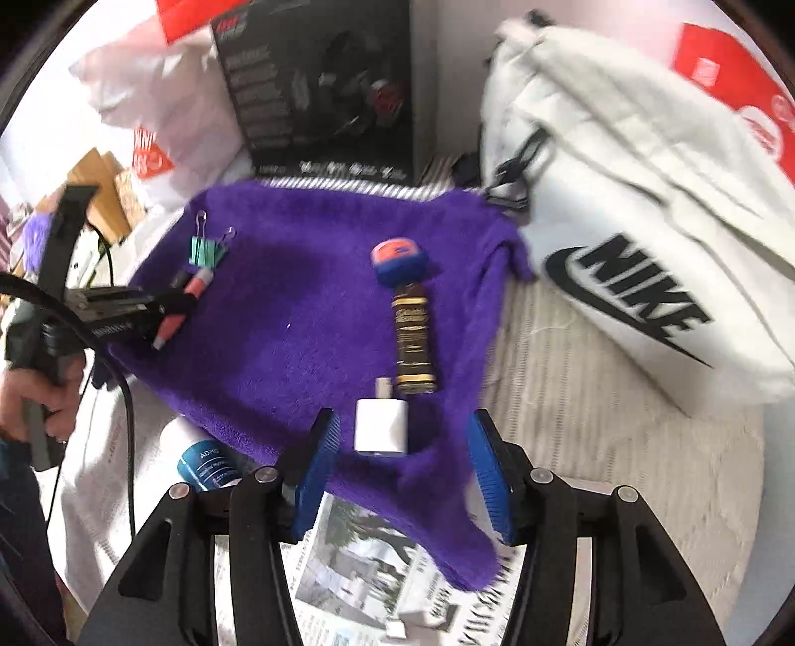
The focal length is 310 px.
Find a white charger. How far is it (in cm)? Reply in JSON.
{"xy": [382, 418], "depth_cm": 15.6}
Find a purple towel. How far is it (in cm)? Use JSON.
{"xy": [291, 333], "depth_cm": 21.2}
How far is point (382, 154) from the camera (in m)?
0.265
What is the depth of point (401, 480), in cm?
15.9
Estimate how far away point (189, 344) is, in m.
0.212
